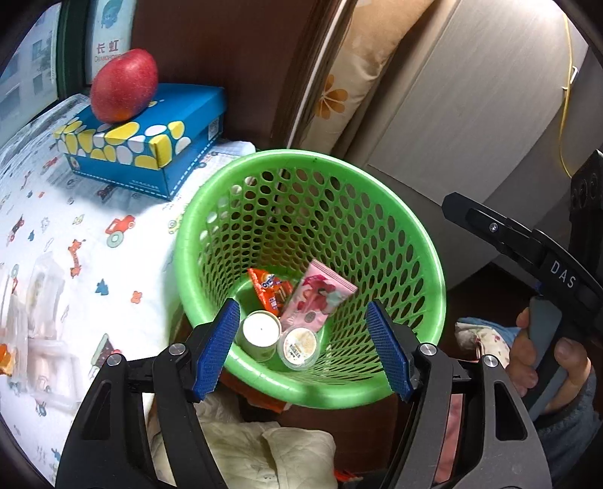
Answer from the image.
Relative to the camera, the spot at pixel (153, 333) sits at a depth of 157 mm.
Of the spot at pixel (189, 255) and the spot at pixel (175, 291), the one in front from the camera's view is the spot at pixel (189, 255).
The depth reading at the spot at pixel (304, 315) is 342 mm.
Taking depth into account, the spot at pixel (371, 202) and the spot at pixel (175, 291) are 252 mm apart.
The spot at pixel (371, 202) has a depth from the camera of 293 mm.
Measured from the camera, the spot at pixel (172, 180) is 224 mm away.
